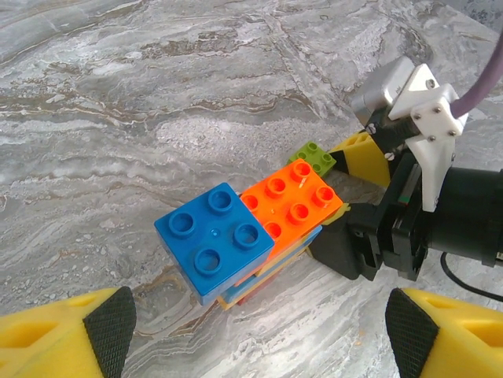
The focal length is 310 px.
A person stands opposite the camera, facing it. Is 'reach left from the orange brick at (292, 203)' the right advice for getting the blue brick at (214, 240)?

no

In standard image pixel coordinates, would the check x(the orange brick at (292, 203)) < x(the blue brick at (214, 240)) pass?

no

